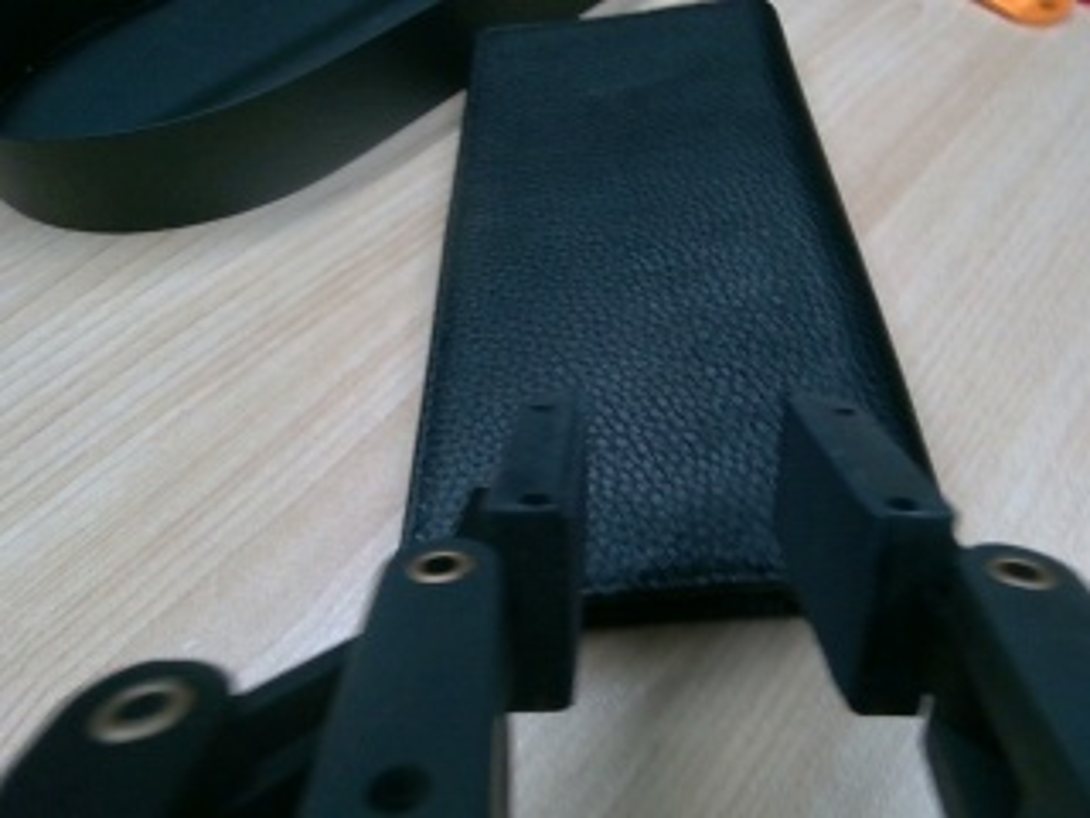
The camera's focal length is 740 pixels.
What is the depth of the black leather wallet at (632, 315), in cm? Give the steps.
Actual size ~ 9.5 cm
Edge pixels: (437, 329), (872, 299)
Size in pixels = sqrt((872 - 437)**2 + (329 - 299)**2) = 436 px
Distance = focal length * actual size / size in pixels = 740 * 9.5 / 436 = 16.1 cm
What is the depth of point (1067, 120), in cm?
21.2
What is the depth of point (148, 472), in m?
0.161
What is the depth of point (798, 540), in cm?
9.2
